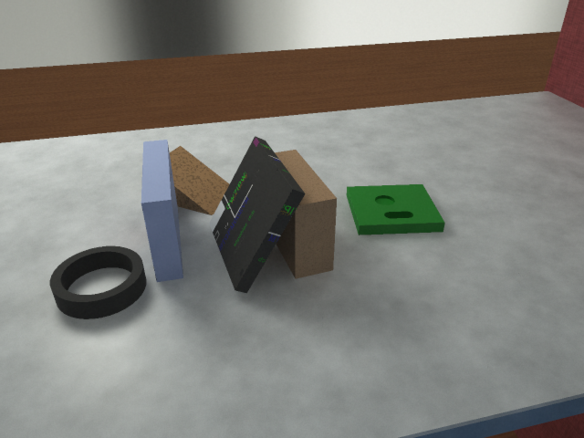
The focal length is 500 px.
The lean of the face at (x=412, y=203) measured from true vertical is 90°.
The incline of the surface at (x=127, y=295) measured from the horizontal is 89°.
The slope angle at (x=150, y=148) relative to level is 0°.
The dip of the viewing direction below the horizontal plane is 33°.
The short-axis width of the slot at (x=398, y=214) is 0.6 inches.
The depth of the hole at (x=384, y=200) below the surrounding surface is 0.2 inches.
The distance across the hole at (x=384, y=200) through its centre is 1.1 inches.
